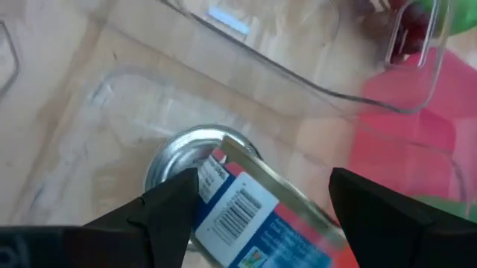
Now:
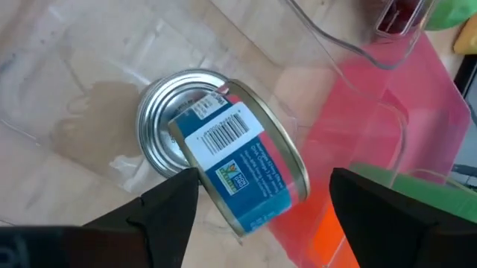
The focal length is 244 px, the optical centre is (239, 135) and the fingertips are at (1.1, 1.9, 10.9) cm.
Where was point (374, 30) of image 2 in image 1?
[386, 63]
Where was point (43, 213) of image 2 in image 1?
out of view
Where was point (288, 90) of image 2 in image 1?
[311, 140]
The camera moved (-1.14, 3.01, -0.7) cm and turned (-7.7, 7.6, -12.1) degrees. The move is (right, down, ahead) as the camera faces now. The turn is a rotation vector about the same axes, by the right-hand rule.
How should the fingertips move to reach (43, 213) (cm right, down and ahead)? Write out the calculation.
In image 1: out of view, so can't triangulate
Depth ~ 16.5 cm
Right of the camera = (x - centre x) * depth / focal length = (43 - 239) * 16.5 / 244 = -13.3 cm
Down from the camera = (y - centre y) * depth / focal length = (213 - 135) * 16.5 / 244 = 5.3 cm
Offset = (right, down, depth) - fingertips = (-13.3, 5.3, 16.5) - (1.1, 1.9, 10.9) = (-14.4, 3.4, 5.6) cm
Between the fingers? no
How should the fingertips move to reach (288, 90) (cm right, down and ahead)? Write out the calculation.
In image 1: (311, 140)
Lens distortion: small
With the camera's turn undone = (311, 140) rotated by (7.7, -7.6, 12.1) degrees = (278, 119)
Parallax in y = 119 - 90 = 29 px
Pixels from centre = 119 - 135 = -16 px
Depth = (focal length * move down - pixels from centre * move ahead) / parallax = (244 * 3.01 - (-16) * (-0.7)) / 29 = (734.44 - 11.2) / 29 = 723.24 / 29 = 24.9 cm
Right of the camera = (x - centre x) * depth / focal length = (288 - 239) * 24.9 / 244 = 5.0 cm
Down from the camera = (y - centre y) * depth / focal length = (90 - 135) * 24.9 / 244 = -4.6 cm
Offset = (right, down, depth) - fingertips = (5.0, -4.6, 24.9) - (1.1, 1.9, 10.9) = (3.9, -6.5, 14.0) cm
Between the fingers? no
